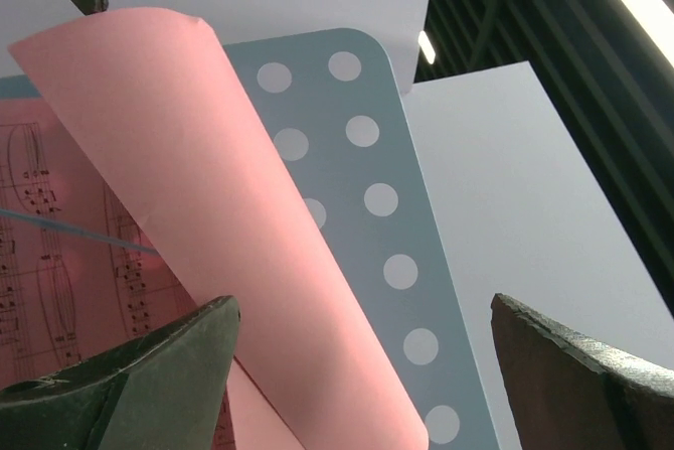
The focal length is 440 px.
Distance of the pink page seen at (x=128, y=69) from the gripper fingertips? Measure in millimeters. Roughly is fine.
114 millimeters

